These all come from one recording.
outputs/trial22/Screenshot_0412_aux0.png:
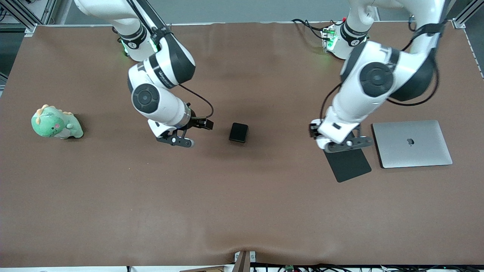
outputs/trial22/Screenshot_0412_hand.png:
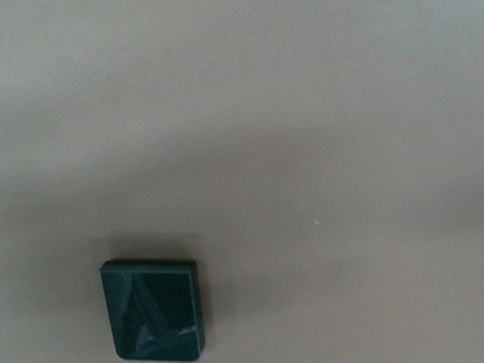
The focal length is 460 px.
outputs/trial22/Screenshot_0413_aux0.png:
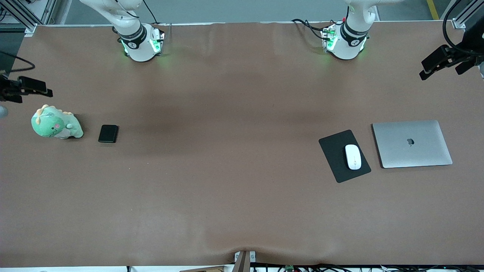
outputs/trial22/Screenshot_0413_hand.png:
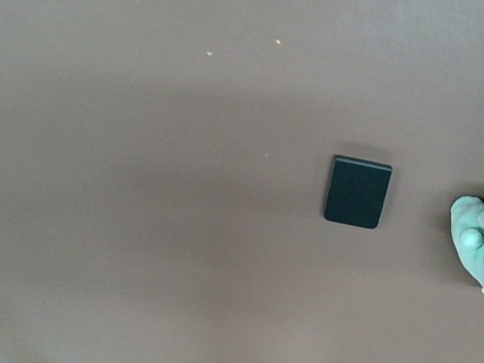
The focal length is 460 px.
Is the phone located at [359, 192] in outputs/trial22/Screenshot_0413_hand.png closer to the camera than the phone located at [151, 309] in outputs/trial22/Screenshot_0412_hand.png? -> No.
